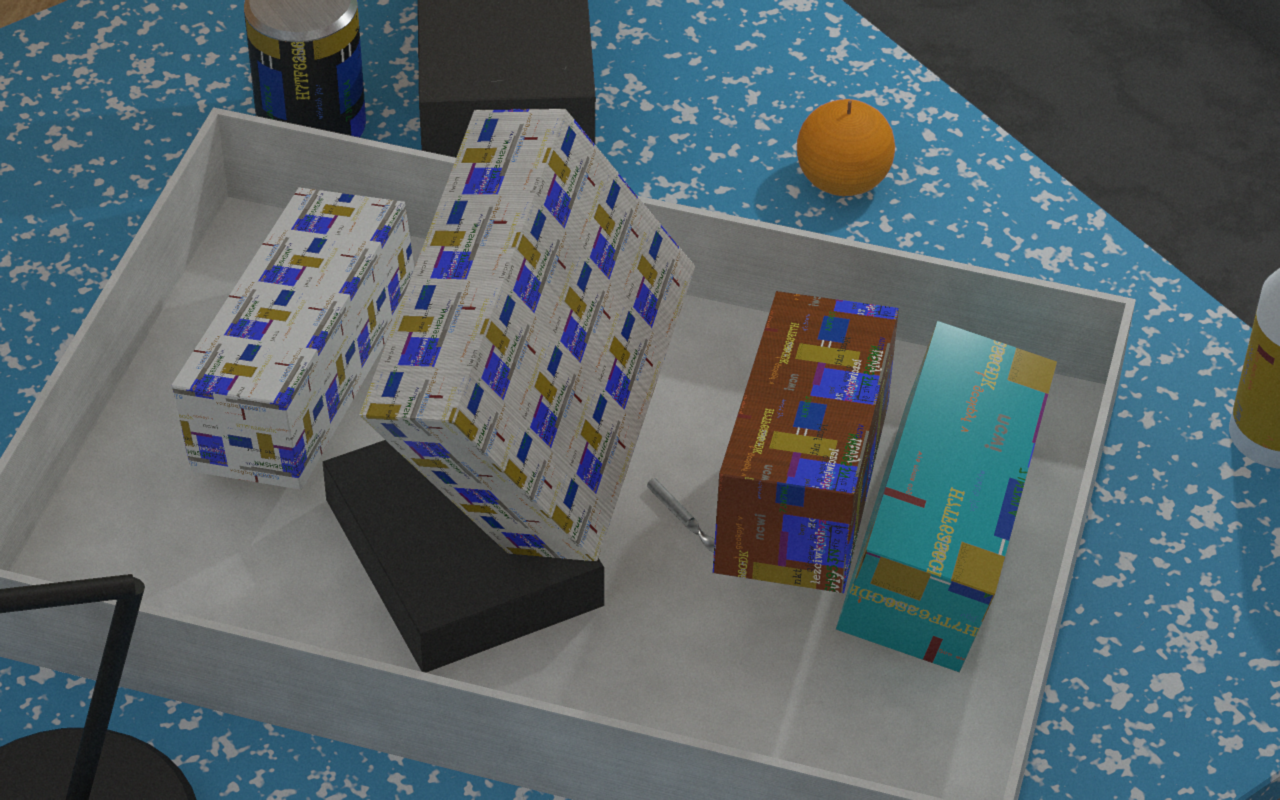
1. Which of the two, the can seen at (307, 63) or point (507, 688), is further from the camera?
the can seen at (307, 63)
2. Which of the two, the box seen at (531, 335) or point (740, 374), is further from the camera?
point (740, 374)
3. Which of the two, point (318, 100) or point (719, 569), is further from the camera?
point (318, 100)
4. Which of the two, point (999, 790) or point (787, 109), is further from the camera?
point (787, 109)
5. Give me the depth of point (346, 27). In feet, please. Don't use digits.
six feet
